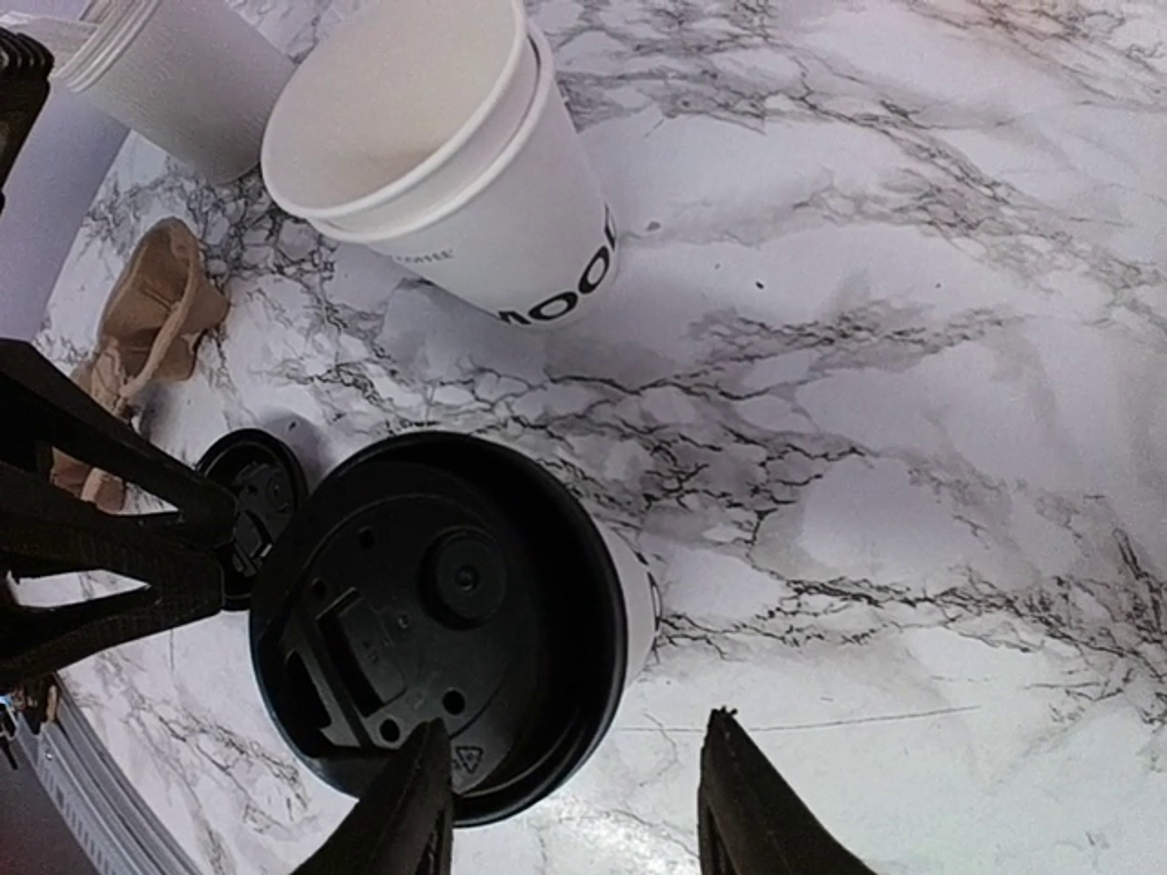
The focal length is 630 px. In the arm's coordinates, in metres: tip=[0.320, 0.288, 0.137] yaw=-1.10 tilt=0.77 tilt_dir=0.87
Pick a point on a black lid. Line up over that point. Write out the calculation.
Black lid: pixel (440, 584)
Spot straight below the gripper: (603, 732)
Gap right in the image ≈ -0.032 m
Gap up in the image ≈ 0.028 m
Image right, in the arm's axes = (cos(yaw), sin(yaw)) = (cos(-1.10), sin(-1.10)) = (0.454, -0.891)
Image up, in the arm's axes = (-sin(yaw), cos(yaw)) = (0.891, 0.454)
Move = gap right · image right + gap up · image up = -0.032 · (0.454, -0.891) + 0.028 · (0.891, 0.454) = (0.010, 0.041) m
Goal = tip + move = (0.320, 0.288) + (0.010, 0.041) = (0.330, 0.329) m
Distance to move = √(0.010² + 0.041²) = 0.042 m
Lined up to begin with (within 0.02 m)? 0.042 ≥ 0.02, so no
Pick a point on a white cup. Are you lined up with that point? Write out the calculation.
White cup: pixel (175, 68)
Spot straight below the gripper: (603, 732)
Gap right in the image ≈ -0.258 m
Gap up in the image ≈ 0.309 m
Image right, in the arm's axes = (cos(yaw), sin(yaw)) = (cos(-1.10), sin(-1.10)) = (0.454, -0.891)
Image up, in the arm's axes = (-sin(yaw), cos(yaw)) = (0.891, 0.454)
Move = gap right · image right + gap up · image up = -0.258 · (0.454, -0.891) + 0.309 · (0.891, 0.454) = (0.158, 0.370) m
Goal = tip + move = (0.320, 0.288) + (0.158, 0.370) = (0.478, 0.658) m
Distance to move = √(0.158² + 0.370²) = 0.402 m
Lined up (within 0.02 m)? 0.402 ≥ 0.02, so no
